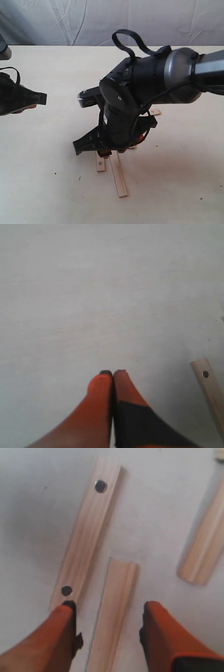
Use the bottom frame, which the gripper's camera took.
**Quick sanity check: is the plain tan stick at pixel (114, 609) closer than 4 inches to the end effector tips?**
Yes.

